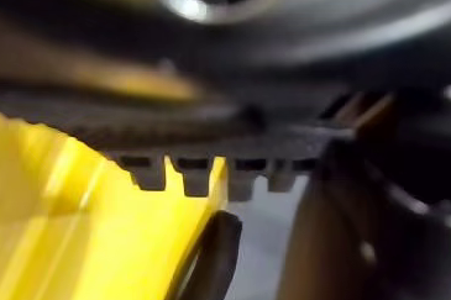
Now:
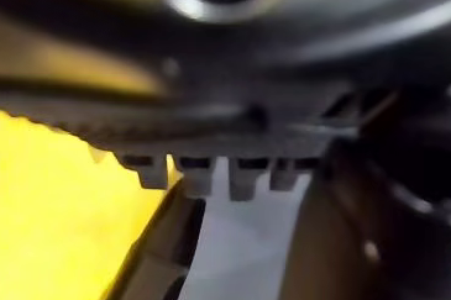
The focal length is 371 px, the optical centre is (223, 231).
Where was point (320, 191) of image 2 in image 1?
on the gripper
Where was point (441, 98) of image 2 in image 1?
on the gripper
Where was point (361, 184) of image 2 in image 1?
on the gripper
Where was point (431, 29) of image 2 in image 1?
on the gripper
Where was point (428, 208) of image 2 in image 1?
on the gripper
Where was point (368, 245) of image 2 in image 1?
on the gripper
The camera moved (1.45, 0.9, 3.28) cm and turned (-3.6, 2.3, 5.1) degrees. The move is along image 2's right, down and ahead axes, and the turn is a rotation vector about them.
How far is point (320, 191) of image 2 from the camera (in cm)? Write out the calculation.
Match in image 1: it moves with the camera, so can't triangulate
Estimated depth ≈ 5.9 cm
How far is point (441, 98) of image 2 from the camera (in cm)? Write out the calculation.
Match in image 1: it moves with the camera, so can't triangulate
Estimated depth ≈ 5.3 cm
